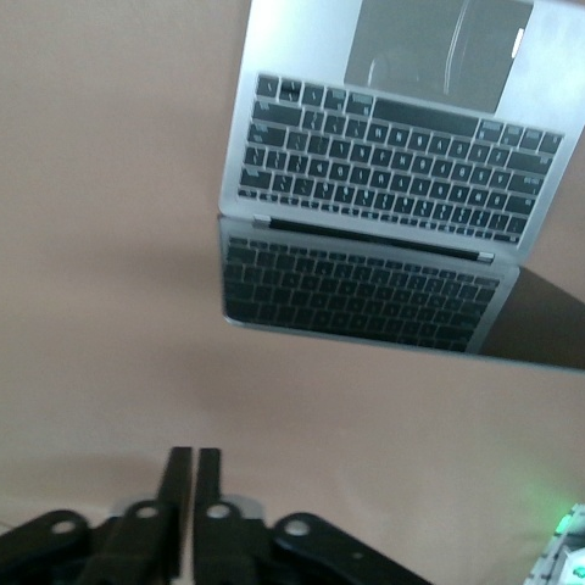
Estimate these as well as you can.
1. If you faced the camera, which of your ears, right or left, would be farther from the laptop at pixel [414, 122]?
Right
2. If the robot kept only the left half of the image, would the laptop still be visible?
No
